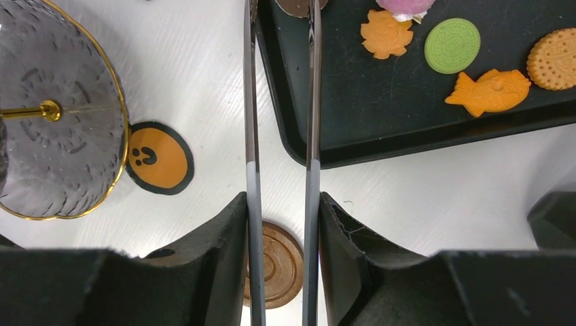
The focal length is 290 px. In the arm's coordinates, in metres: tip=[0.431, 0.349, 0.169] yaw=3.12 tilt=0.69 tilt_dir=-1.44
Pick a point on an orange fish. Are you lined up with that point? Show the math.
Orange fish: at (496, 93)
Going straight down, the gripper lands at: (303, 151)
Error right in the picture ≈ 0.164 m
Error up in the picture ≈ 0.056 m
Picture right, in the arm's axes = (cos(yaw), sin(yaw)) = (cos(3.12), sin(3.12)) = (-1.000, 0.022)
Picture up, in the arm's axes = (-sin(yaw), cos(yaw)) = (-0.022, -1.000)
Move = error right × picture right + error up × picture up = 0.164 × (-1.000, 0.022) + 0.056 × (-0.022, -1.000) = (-0.165, -0.052) m
Goal = tip + move = (0.431, 0.349) + (-0.165, -0.052) = (0.266, 0.297) m
Length of the move = √((-0.165)² + (-0.052)²) = 0.173 m
Lined up (within 0.02 m)? 0.173 ≥ 0.02, so no
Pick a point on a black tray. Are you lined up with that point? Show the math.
Black tray: at (388, 119)
Going straight down, the gripper lands at: (303, 151)
Error right in the picture ≈ 0.081 m
Error up in the picture ≈ 0.032 m
Picture right, in the arm's axes = (cos(yaw), sin(yaw)) = (cos(3.12), sin(3.12)) = (-1.000, 0.022)
Picture up, in the arm's axes = (-sin(yaw), cos(yaw)) = (-0.022, -1.000)
Move = error right × picture right + error up × picture up = 0.081 × (-1.000, 0.022) + 0.032 × (-0.022, -1.000) = (-0.082, -0.030) m
Goal = tip + move = (0.431, 0.349) + (-0.082, -0.030) = (0.349, 0.319) m
Length of the move = √((-0.082)² + (-0.030)²) = 0.087 m
Lined up (within 0.02 m)? 0.087 ≥ 0.02, so no
